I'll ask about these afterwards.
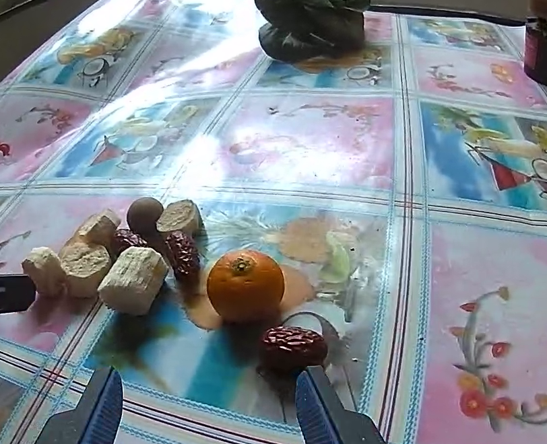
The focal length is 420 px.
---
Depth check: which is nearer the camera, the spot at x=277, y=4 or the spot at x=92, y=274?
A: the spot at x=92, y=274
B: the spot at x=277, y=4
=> A
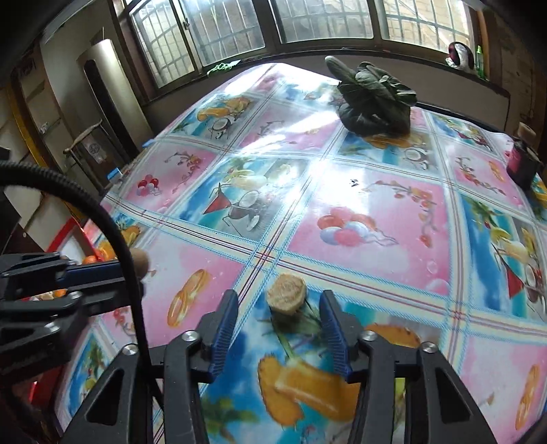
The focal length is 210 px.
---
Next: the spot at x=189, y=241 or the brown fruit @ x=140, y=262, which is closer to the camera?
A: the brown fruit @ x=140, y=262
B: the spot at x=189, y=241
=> A
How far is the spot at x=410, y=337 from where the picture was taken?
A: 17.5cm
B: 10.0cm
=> B
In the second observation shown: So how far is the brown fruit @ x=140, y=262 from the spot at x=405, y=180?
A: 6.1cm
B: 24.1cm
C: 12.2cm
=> B
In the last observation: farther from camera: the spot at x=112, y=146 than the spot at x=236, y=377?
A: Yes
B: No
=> A
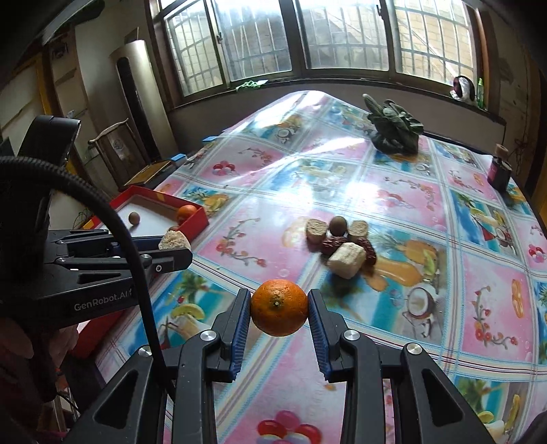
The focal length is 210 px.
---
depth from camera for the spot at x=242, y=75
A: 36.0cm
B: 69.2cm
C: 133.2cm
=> C
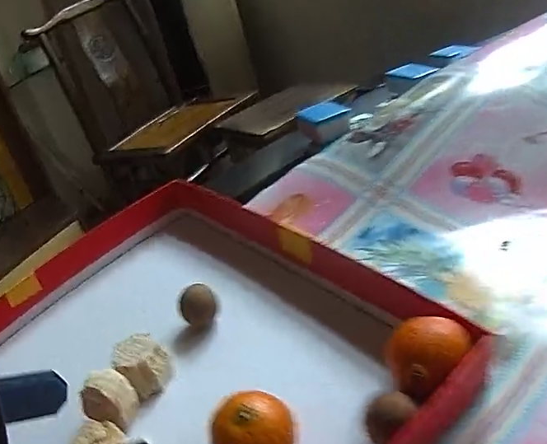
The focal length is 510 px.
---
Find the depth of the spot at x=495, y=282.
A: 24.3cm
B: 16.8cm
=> A
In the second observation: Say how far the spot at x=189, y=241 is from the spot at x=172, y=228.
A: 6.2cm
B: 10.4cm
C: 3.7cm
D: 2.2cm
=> C
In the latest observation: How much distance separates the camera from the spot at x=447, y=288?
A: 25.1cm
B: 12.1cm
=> A
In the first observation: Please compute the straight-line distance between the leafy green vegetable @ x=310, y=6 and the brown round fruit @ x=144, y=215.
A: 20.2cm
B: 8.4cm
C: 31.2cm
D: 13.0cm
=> C
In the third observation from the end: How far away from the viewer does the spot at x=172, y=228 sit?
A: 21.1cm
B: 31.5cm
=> A
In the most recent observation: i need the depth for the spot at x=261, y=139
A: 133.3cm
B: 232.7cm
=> A
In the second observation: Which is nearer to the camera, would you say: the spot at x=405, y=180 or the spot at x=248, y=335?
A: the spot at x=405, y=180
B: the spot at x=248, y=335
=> B
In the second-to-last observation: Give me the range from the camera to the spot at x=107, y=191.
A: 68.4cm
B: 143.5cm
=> B
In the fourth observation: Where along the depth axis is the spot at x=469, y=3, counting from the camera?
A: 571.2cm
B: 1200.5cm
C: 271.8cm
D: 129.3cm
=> D
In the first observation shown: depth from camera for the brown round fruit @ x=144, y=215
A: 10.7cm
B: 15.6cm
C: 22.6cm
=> C
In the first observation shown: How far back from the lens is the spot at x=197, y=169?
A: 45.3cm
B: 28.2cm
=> B
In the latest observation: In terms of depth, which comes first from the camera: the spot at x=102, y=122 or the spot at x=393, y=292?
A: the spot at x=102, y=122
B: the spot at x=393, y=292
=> B
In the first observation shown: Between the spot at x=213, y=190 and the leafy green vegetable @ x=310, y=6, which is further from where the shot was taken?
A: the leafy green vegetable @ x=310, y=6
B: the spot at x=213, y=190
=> A
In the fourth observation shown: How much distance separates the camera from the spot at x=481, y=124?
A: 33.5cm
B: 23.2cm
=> A
